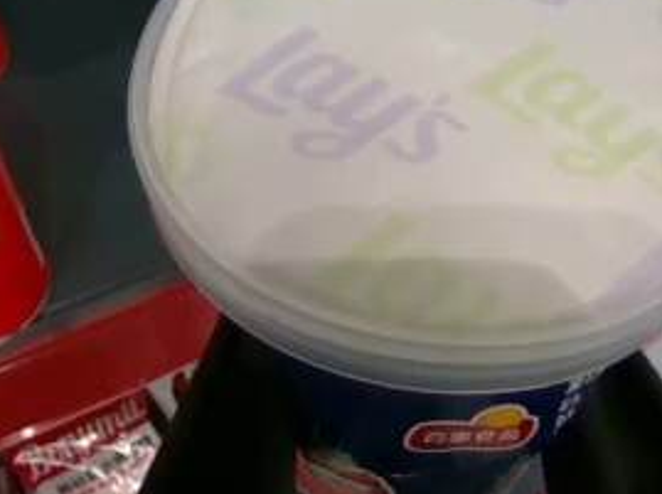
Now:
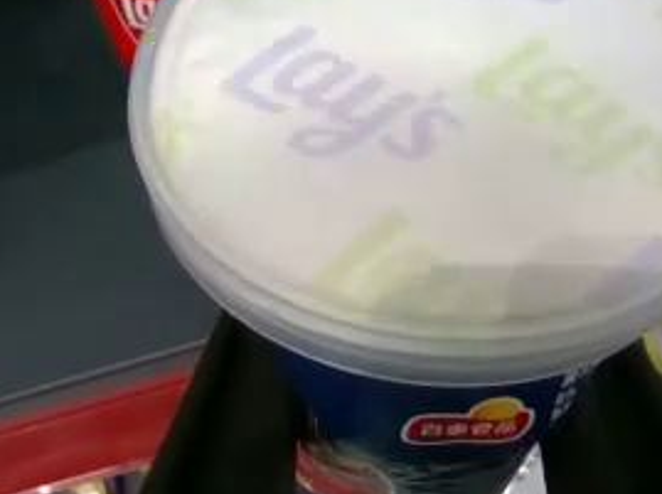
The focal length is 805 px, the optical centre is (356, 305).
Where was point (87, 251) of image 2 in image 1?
out of view
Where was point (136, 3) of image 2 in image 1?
out of view
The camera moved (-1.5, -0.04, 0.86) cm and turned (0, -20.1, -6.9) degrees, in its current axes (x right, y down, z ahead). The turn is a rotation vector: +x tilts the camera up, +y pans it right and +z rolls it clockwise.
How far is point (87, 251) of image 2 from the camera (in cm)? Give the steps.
Match in image 1: out of view, so can't triangulate
Estimated depth ≈ 37.7 cm
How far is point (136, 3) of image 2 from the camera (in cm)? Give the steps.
Match in image 1: out of view, so can't triangulate
Estimated depth ≈ 20.2 cm
